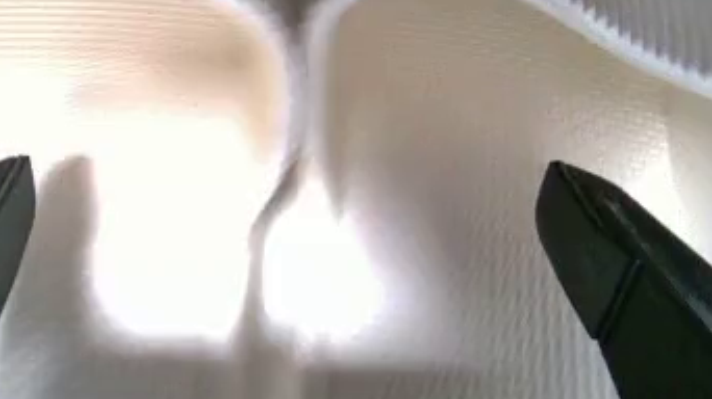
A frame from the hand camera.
How far apart, point to point, are the surface at 96,161 and the surface at 111,329, in centimeters? Round it. Leave out the unit. 4
For this image, determine the depth of the surface at 415,225. (in centimeters) Round it. Leave out the unit. 15
Between the surface at 138,329 and the surface at 561,136, which is at greater depth? surface at 561,136
Estimate, in the real 3D scene, the distance from the surface at 121,237 to the surface at 561,136. (in centimeters) Round it. Leave out the unit. 10
What's the length of the vector from the surface at 71,210 to the surface at 138,329, in centimeters? Round it. Leave out the unit. 3
What's the z-distance of the surface at 121,237 from the camera, in centimeters? Round it. Leave out the unit. 14
Tell me how far into the scene the surface at 111,329 sits, measured from the camera. (in centimeters) Round it. Leave out the unit. 13
